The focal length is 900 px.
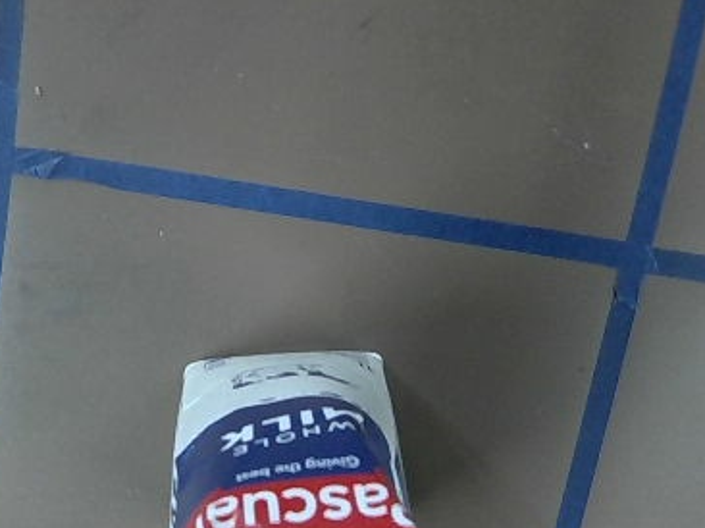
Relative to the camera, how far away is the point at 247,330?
337 millimetres

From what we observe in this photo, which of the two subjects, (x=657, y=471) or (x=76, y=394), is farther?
(x=657, y=471)

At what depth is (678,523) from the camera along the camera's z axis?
36.6 cm

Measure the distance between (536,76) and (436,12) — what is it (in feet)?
0.139

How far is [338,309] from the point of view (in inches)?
13.34

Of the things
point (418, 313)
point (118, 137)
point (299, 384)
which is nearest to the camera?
point (299, 384)

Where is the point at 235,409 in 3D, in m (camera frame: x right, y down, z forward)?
(-0.031, 0.038, 0.232)

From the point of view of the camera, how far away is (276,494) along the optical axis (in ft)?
0.589

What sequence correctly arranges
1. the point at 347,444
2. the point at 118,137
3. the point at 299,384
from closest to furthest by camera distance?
1. the point at 347,444
2. the point at 299,384
3. the point at 118,137

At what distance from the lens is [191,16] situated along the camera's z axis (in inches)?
12.50

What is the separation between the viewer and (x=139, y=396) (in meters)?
0.337

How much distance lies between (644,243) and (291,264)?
0.130 meters

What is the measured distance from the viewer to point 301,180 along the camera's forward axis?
1.083ft

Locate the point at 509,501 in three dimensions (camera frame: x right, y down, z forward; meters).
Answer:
(0.062, 0.094, 0.358)

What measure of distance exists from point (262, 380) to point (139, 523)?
12.4 centimetres

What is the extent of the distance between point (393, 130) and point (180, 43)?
82 millimetres

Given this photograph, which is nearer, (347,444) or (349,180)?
(347,444)

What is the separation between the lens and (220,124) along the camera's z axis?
0.324m

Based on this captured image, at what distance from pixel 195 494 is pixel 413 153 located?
17.6cm

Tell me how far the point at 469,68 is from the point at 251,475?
193 mm

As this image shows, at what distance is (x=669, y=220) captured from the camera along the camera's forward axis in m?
0.346

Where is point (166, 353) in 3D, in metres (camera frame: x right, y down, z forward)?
(-0.071, 0.034, 0.335)

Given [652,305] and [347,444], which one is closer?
[347,444]
